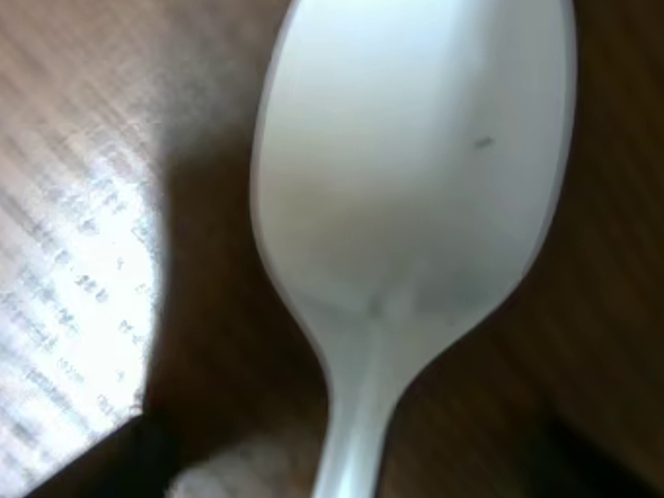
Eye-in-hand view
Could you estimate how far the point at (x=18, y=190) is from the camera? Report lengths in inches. Approx. 3.4 inches
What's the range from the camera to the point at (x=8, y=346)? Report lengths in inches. Approx. 3.7 inches
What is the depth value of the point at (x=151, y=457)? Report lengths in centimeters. Approx. 9.3 centimeters
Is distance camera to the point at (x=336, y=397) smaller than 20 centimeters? Yes
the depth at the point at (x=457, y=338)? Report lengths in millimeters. Approx. 91 millimeters
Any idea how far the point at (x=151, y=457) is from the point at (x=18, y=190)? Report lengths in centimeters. Approx. 4.2 centimeters
